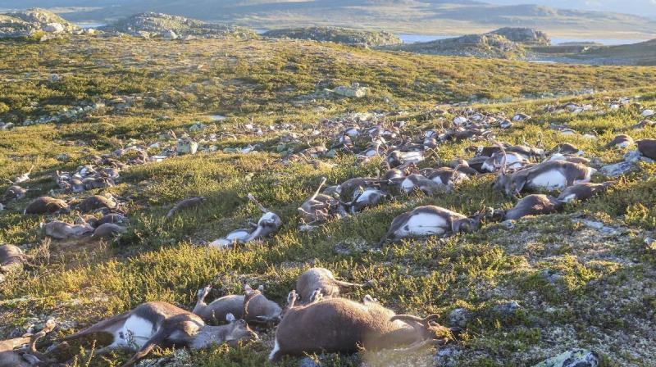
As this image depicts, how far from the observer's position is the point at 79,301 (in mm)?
5816

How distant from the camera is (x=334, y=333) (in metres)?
4.04

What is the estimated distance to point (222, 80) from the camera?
111 feet

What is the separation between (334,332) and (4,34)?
198 ft

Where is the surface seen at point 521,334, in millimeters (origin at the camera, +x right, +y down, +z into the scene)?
(1666, 1305, 3988)

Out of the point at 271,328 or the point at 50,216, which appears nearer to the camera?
the point at 271,328

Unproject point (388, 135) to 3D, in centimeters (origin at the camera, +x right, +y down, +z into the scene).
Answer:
(202, -161, 1552)

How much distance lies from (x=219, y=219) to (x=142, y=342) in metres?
4.56

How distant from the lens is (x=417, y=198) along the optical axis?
27.4 feet

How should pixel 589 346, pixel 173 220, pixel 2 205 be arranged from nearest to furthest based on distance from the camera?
pixel 589 346 < pixel 173 220 < pixel 2 205

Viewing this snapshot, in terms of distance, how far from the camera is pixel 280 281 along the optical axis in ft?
19.2

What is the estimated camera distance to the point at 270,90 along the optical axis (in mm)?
31938

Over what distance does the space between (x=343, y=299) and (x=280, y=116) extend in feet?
72.0

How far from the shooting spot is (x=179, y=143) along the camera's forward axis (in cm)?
1859

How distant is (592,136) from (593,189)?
6.30 meters

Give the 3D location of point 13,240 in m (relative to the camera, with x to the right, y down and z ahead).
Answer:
(-6.23, 1.13, 9.16)

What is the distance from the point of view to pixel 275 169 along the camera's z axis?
12.8 m

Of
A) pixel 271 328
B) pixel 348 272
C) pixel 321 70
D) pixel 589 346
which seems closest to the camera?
pixel 589 346

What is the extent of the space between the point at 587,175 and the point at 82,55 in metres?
43.8

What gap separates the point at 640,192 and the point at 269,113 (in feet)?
73.8

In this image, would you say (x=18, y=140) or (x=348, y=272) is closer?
(x=348, y=272)

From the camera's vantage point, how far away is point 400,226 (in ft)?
22.1

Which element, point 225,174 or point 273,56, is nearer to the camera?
point 225,174
